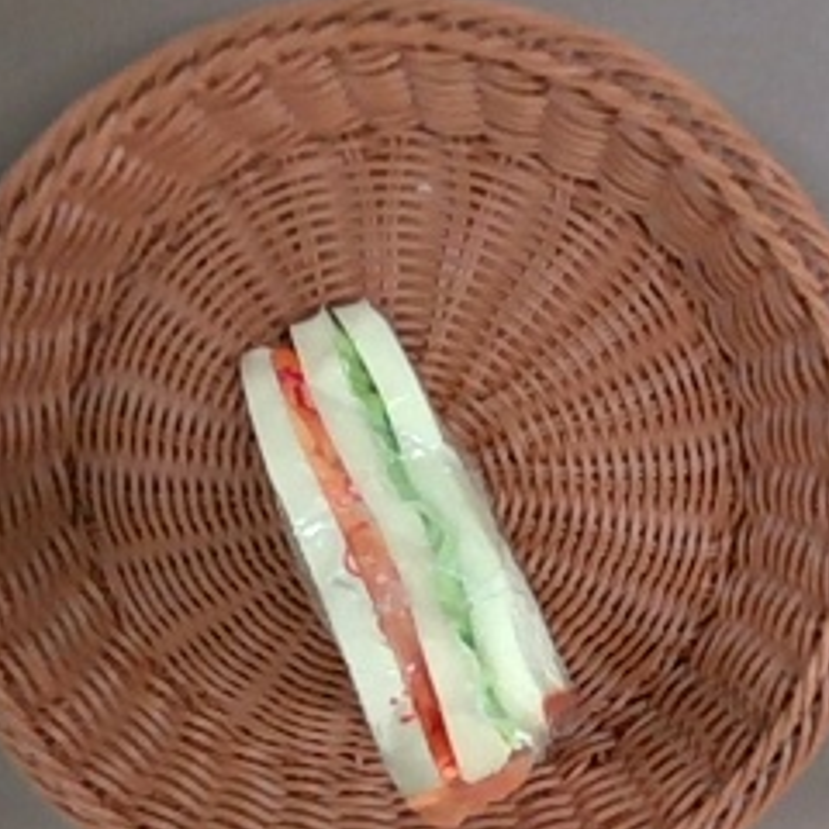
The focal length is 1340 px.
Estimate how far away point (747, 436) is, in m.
0.424
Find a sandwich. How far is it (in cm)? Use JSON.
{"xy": [433, 609], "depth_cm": 35.0}
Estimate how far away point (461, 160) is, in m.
0.410
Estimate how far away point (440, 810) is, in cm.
33.6
